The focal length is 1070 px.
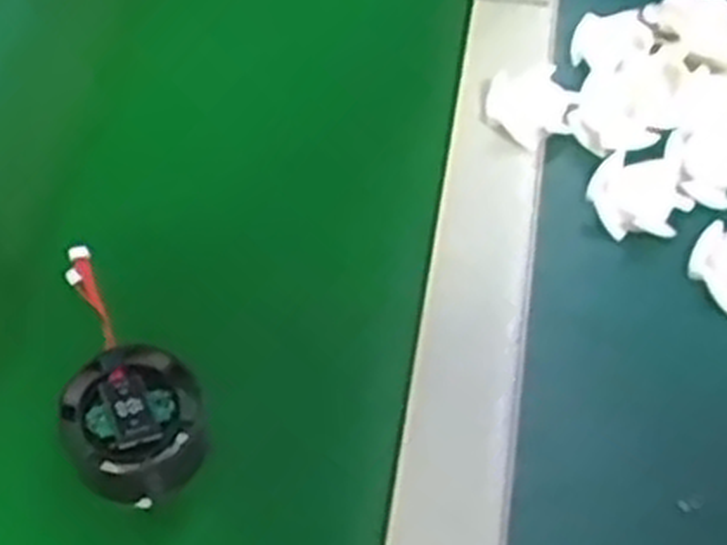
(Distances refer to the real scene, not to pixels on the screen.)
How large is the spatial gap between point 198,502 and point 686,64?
0.342 m

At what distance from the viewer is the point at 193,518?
23.74 inches

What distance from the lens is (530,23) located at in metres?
0.540

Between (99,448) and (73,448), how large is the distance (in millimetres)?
12

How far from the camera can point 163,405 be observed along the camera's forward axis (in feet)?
1.270

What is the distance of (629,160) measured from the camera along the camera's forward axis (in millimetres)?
482

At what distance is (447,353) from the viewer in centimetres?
48.8

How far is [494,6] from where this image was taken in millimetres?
552

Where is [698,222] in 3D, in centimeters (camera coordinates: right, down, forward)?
(13.9, -2.1, 47.3)

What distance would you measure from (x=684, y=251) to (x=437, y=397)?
0.120 metres

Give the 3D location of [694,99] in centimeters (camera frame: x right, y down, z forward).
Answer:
(14.4, -7.6, 49.4)

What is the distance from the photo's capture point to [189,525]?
1.978ft

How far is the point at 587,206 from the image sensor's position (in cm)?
48.4

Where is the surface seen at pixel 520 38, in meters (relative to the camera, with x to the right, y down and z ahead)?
(0.073, -0.112, 0.527)

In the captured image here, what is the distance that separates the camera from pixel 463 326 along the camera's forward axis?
486 mm

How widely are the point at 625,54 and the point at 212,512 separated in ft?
1.072
